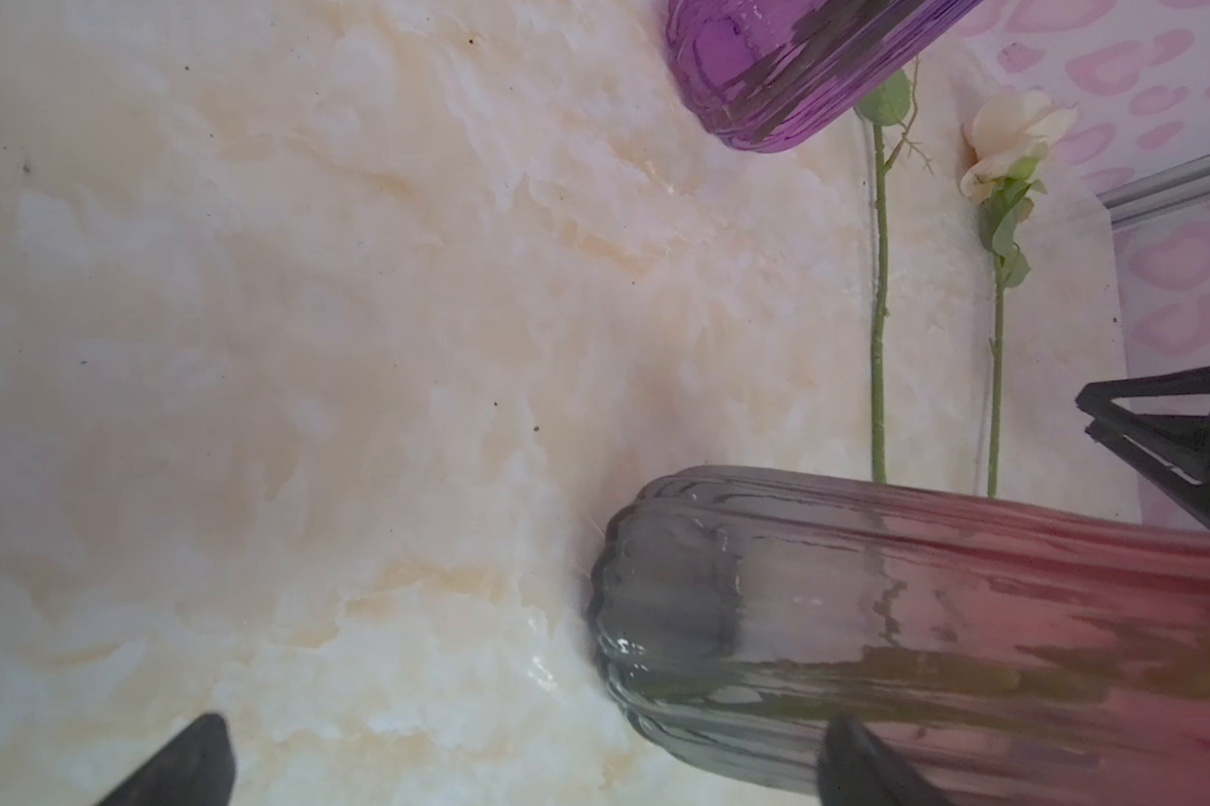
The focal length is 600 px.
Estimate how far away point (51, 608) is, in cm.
15.1
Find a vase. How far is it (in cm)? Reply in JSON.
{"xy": [1128, 685], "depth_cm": 11.4}
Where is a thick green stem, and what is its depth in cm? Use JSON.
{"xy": [880, 168], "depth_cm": 39.1}
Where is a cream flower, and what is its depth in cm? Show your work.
Location: (1016, 127)
Opposite edges: (975, 116), (1026, 158)
Apparent size = √((1026 - 975)² + (158 - 116)²) = 66 px
Actual size ≈ 5.1 cm
Depth = focal length × actual size / apparent size = 600 × 5.1 / 66 = 46.4 cm
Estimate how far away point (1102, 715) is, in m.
0.12
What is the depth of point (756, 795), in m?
0.26
